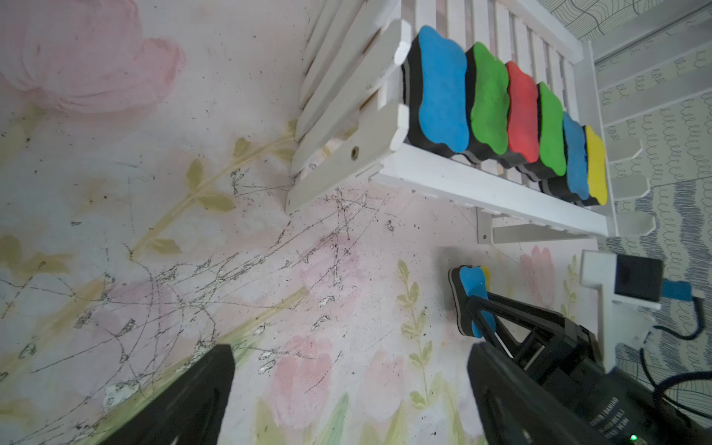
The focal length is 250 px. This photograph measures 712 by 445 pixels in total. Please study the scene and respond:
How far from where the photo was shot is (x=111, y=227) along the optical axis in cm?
18.3

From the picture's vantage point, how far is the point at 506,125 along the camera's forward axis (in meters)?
0.17

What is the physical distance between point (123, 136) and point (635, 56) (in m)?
0.48

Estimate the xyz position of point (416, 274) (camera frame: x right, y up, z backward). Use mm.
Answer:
(80, -67, -308)

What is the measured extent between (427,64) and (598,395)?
0.27 m

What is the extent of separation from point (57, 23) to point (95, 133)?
0.08 meters

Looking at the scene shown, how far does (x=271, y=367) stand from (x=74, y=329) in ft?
0.45

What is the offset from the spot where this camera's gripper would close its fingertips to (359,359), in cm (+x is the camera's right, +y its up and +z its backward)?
(0.8, -8.8, -16.3)

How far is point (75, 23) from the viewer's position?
18.9 centimetres

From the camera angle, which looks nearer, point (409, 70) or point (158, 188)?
point (409, 70)

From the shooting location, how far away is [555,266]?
18.24 inches

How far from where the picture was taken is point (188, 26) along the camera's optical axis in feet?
0.74

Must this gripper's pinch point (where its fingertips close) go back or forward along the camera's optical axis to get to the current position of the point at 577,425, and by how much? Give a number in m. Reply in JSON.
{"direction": "back", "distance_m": 0.036}

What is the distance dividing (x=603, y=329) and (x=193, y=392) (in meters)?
0.29

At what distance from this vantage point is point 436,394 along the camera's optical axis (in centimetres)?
29.7

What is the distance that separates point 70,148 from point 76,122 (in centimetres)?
1.9

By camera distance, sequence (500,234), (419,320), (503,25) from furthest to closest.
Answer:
1. (500,234)
2. (419,320)
3. (503,25)

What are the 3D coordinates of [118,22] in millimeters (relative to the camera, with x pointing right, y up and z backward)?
(-189, 148, -202)

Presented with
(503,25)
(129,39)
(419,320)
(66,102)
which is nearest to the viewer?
(66,102)

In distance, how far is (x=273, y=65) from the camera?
26.0 cm

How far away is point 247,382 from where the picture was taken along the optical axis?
0.688 ft

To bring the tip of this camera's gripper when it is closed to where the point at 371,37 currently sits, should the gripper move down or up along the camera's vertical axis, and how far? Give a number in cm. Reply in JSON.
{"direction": "up", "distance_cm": 14.4}

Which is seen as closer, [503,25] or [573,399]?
[573,399]

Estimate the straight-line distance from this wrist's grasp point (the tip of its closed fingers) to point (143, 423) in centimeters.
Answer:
6.1

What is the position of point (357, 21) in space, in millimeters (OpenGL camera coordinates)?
(4, 111, -152)

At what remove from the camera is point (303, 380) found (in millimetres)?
230
